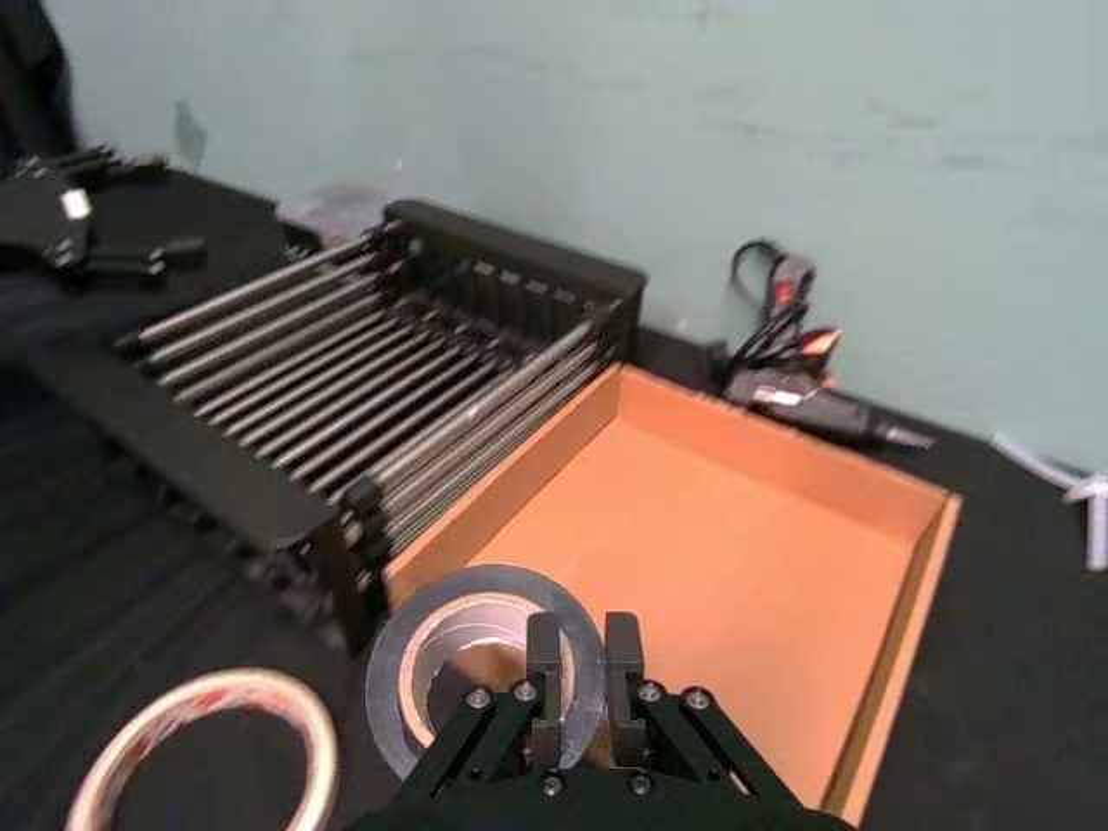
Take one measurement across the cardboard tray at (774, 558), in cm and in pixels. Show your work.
Physical span ≈ 20.3 cm
Opposite edges: (475, 487), (911, 661)
Span in the image = √((911 - 475)² + (661 - 487)²) = 469 px
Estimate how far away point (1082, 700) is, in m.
0.29
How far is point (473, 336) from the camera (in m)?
0.50
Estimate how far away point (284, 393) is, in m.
0.44
